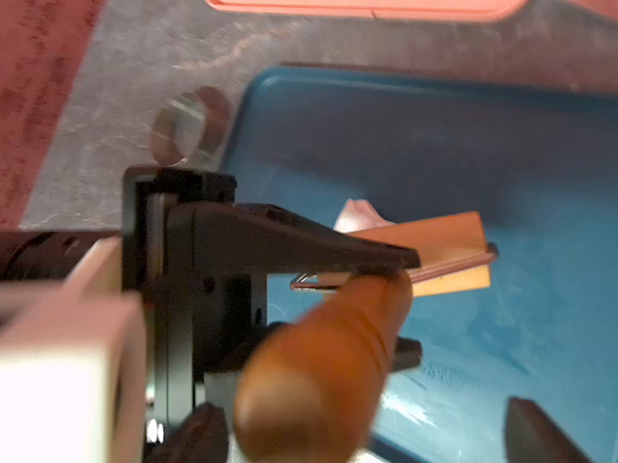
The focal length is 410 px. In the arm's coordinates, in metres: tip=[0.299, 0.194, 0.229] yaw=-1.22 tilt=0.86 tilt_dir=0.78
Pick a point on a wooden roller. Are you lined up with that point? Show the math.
Wooden roller: at (321, 385)
Where the gripper would land if it went straight down: (362, 427)
Gap right in the picture: about -0.001 m
Gap up in the picture: about 0.010 m
Picture right, in the arm's axes = (cos(yaw), sin(yaw)) = (cos(-1.22), sin(-1.22)) = (0.344, -0.939)
Picture up, in the arm's axes = (-sin(yaw), cos(yaw)) = (0.939, 0.344)
Move = gap right * picture right + gap up * picture up = -0.001 * (0.344, -0.939) + 0.010 * (0.939, 0.344) = (0.009, 0.004) m
Target = tip + move = (0.299, 0.194) + (0.009, 0.004) = (0.308, 0.198) m
Distance to move = sqrt(0.009^2 + 0.004^2) = 0.010 m
Lined up (within 0.02 m)? 0.010 < 0.02, so yes
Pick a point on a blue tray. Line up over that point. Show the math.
Blue tray: at (572, 184)
Where the gripper would land if it went straight down: (362, 427)
Gap right in the picture: about 0.060 m
Gap up in the picture: about 0.110 m
Picture right, in the arm's axes = (cos(yaw), sin(yaw)) = (cos(-1.22), sin(-1.22)) = (0.344, -0.939)
Picture up, in the arm's axes = (-sin(yaw), cos(yaw)) = (0.939, 0.344)
Move = gap right * picture right + gap up * picture up = 0.060 * (0.344, -0.939) + 0.110 * (0.939, 0.344) = (0.124, -0.018) m
Target = tip + move = (0.299, 0.194) + (0.124, -0.018) = (0.423, 0.176) m
Distance to move = sqrt(0.124^2 + (-0.018)^2) = 0.125 m
Lined up to begin with (within 0.02 m)? 0.125 >= 0.02, so no
